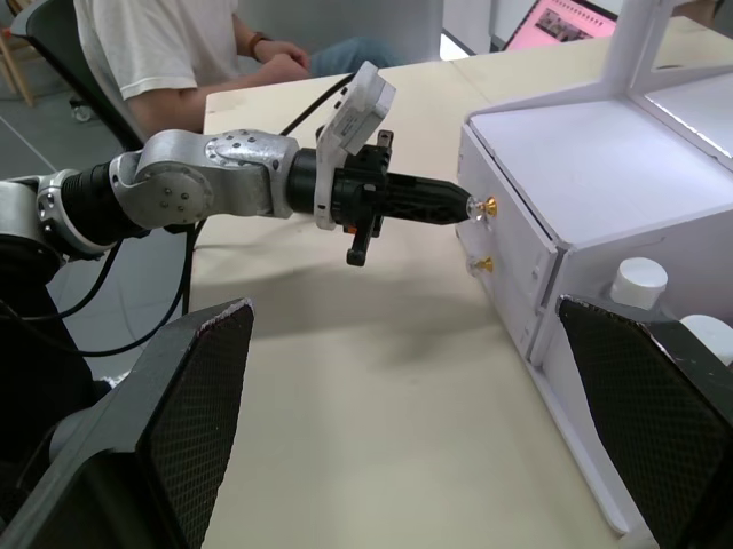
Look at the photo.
depth of pixel <298, 320> - 37.3 centimeters
viewer distance to the person at <173, 45> - 81.1 centimeters
depth at pixel <239, 238> - 45.0 centimeters
camera-to-pixel <380, 98> distance - 27.1 centimeters
